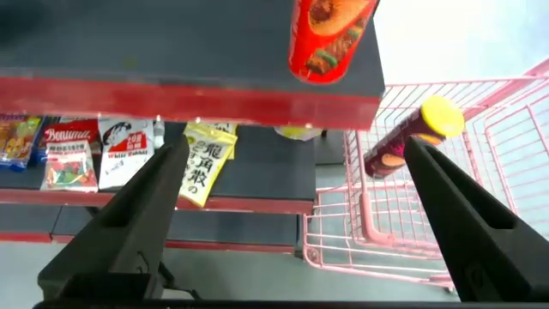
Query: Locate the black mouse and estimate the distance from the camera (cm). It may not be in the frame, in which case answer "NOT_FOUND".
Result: NOT_FOUND
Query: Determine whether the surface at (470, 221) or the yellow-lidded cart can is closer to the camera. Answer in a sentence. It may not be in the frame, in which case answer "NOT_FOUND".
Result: The surface at (470, 221) is nearer.
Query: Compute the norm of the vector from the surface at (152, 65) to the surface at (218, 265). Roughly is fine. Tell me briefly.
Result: About 94 centimeters, straight-line.
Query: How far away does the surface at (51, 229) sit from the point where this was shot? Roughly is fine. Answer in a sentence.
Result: That's 100 centimeters.
